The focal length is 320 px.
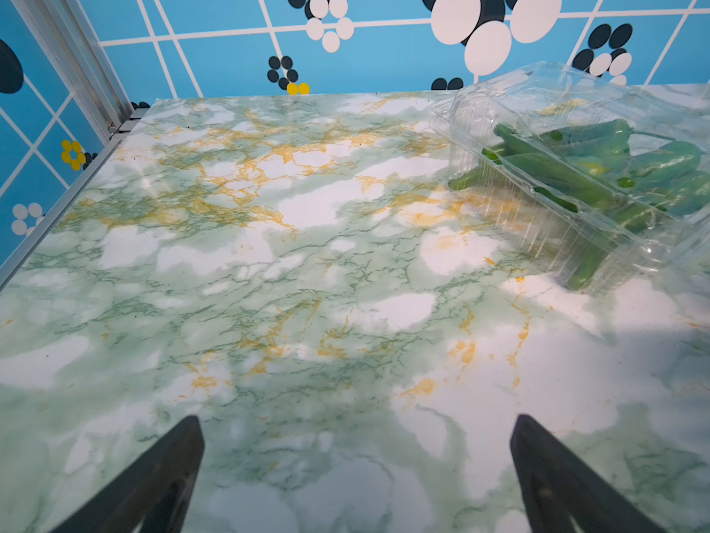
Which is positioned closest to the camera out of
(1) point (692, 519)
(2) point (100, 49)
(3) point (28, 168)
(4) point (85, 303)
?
(1) point (692, 519)

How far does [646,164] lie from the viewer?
0.667 ft

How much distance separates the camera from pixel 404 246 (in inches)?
9.45

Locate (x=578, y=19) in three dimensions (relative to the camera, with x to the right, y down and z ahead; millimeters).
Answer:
(270, -279, 373)

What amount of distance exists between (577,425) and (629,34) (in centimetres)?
47.0

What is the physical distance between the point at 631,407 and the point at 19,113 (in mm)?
534

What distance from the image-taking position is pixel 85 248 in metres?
0.245

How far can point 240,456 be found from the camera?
158 mm

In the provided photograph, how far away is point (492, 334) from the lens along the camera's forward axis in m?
0.197

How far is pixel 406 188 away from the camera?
0.924 ft

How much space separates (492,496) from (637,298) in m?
0.158

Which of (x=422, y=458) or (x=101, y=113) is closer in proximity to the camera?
(x=422, y=458)

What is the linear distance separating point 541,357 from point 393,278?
0.323ft

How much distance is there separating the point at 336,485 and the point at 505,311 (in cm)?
13.7

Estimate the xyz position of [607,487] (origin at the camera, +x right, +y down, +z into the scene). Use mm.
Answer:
(55, 45, 71)

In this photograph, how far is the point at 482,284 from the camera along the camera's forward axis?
0.219 meters

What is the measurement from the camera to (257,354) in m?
0.190

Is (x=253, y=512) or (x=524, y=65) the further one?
(x=524, y=65)

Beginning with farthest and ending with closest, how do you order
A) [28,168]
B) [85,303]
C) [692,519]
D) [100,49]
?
1. [100,49]
2. [28,168]
3. [85,303]
4. [692,519]

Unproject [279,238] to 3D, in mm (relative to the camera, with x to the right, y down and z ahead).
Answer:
(-59, -21, 247)

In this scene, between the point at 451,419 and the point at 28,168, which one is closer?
the point at 451,419

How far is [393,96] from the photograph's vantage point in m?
0.401

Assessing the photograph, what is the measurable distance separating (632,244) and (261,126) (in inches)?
13.65
